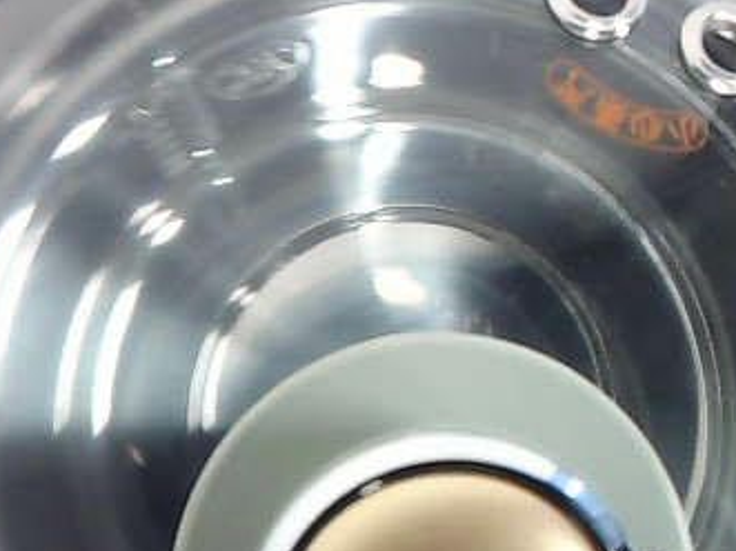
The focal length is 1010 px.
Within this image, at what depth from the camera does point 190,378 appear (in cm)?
30.0

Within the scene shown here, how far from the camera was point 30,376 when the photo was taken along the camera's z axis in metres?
0.237

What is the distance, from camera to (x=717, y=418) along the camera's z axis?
0.284 meters

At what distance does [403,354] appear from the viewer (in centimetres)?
12.8

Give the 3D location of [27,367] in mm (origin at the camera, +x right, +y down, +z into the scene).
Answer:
(-76, 21, 234)

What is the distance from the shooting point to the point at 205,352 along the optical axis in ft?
0.997

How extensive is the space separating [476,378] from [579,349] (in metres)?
0.210

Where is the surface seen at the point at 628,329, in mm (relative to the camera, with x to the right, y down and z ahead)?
(83, 17, 315)

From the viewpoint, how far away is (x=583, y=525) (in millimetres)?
104

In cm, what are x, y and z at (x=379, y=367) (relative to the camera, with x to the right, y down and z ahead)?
(0.1, 1.2, 12.7)

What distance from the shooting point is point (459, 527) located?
104 millimetres

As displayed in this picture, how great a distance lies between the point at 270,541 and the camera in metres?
0.107

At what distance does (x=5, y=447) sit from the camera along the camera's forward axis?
0.233m
